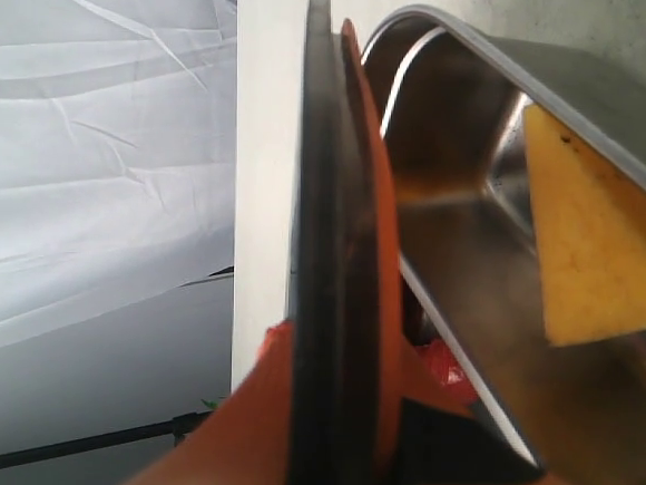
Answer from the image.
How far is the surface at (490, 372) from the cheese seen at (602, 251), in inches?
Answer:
roughly 1.9 in
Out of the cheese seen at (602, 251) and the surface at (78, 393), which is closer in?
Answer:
the cheese seen at (602, 251)
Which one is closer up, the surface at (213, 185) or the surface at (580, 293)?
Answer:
the surface at (580, 293)
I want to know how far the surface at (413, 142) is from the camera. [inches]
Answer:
roughly 7.8 in
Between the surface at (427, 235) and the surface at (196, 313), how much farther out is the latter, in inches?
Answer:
roughly 35.9 in
